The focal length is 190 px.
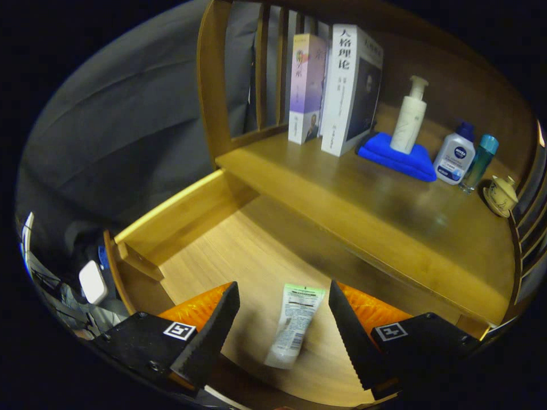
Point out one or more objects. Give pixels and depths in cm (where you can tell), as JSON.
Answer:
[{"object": "blue cap", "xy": [465, 131]}, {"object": "teal bottle", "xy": [480, 159]}, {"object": "folded blue cloth", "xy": [399, 156], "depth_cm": 24.0}, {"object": "small lidded cup", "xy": [501, 195]}, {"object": "white pump bottle", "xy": [409, 117], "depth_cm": 21.3}, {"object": "wooden drawer", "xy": [188, 216], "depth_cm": 26.3}]

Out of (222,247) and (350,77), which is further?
(222,247)

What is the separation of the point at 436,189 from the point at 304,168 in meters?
0.220

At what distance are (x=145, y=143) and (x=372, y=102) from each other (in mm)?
799

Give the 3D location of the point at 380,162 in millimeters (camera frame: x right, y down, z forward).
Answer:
(168, -80, 255)

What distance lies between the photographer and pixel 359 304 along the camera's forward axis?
3.66 inches

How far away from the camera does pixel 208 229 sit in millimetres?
302

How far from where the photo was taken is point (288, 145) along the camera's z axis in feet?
0.999

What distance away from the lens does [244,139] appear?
0.295 m

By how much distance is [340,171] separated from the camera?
246mm

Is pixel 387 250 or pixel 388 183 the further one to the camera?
pixel 388 183

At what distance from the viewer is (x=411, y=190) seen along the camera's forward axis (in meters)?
0.211

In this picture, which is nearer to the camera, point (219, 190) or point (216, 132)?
point (216, 132)

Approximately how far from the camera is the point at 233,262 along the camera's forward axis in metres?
0.260

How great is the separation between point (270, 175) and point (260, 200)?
4.48 inches

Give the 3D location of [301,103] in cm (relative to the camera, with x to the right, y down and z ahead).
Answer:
(3.9, -18.1, 24.8)

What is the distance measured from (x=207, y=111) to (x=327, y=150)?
0.195 metres

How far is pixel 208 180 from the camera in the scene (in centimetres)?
26.6
